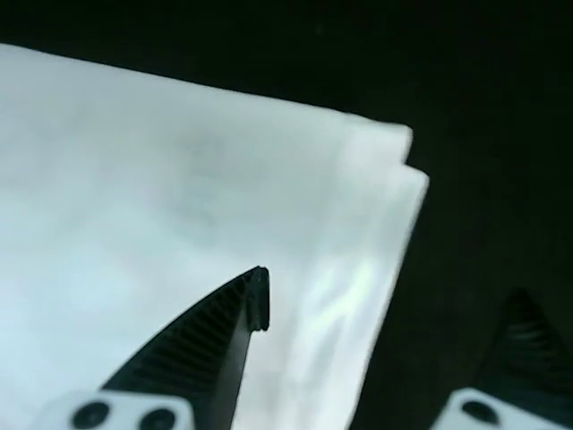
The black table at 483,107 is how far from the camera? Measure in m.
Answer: 0.158
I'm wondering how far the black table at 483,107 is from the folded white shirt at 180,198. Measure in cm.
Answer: 13.3
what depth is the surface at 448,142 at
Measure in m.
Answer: 0.161
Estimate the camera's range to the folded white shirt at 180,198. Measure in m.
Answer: 0.183
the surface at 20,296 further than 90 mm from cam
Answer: yes
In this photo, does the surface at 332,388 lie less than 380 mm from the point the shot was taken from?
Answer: yes
